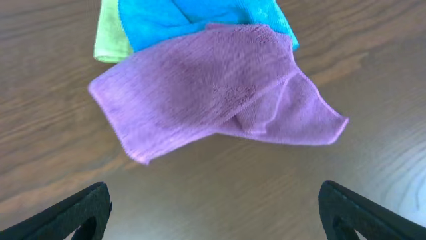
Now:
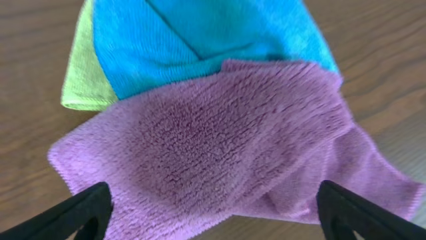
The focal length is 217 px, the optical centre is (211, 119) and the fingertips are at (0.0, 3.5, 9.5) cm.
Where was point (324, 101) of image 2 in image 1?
[274, 52]
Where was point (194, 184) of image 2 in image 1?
[186, 103]
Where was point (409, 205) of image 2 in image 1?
[337, 131]
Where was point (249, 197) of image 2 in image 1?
[223, 117]
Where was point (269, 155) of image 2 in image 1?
[236, 89]
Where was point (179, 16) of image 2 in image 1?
out of view
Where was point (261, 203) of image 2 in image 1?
[232, 124]
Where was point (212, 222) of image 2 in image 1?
[198, 132]
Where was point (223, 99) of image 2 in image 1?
[204, 46]
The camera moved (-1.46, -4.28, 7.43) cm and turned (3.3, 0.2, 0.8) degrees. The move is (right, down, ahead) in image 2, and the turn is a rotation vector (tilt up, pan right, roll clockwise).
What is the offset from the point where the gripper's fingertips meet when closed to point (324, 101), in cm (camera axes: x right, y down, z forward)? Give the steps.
In image 1: (274, 52)
Lens distortion: small
Corrected for the turn = (274, 52) rotated by (-3.3, -0.2, -0.8) degrees = (271, 65)
Parallax in x = 271 - 324 = -53 px
Pixels from centre = 271 - 211 = 60 px
Depth = (focal length * move right - pixels from centre * move ahead) / parallax = (217 * (-1.46) - 60 * 7.43) / (-53) = (-316.82 - 445.8) / (-53) = -762.62 / (-53) = 14.4 cm
Right of the camera = (x - centre x) * depth / focal length = (324 - 211) * 14.4 / 217 = 7.5 cm
Down from the camera = (y - centre y) * depth / focal length = (101 - 119) * 14.4 / 217 = -1.2 cm
From the fingertips = (right, down, depth) - fingertips = (7.5, -1.2, 14.4) - (0.0, 3.5, 9.5) = (7.5, -4.7, 4.9) cm
Is that point where the fingertips would close? no
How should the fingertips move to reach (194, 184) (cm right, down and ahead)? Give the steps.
In image 1: (186, 103)
Lens distortion: small
Corrected for the turn = (186, 103) rotated by (-3.3, -0.2, -0.8) degrees = (185, 116)
Parallax in y = 116 - 184 = -68 px
Pixels from centre = 116 - 119 = -3 px
Depth = (focal length * move down - pixels from centre * move ahead) / parallax = (217 * (-4.28) - (-3) * 7.43) / (-68) = (-928.76 - (-22.29)) / (-68) = -906.47 / (-68) = 13.3 cm
Right of the camera = (x - centre x) * depth / focal length = (194 - 211) * 13.3 / 217 = -1.0 cm
Down from the camera = (y - centre y) * depth / focal length = (184 - 119) * 13.3 / 217 = 4.0 cm
From the fingertips = (right, down, depth) - fingertips = (-1.0, 4.0, 13.3) - (0.0, 3.5, 9.5) = (-1.0, 0.5, 3.8) cm
Is that point where the fingertips would close? no
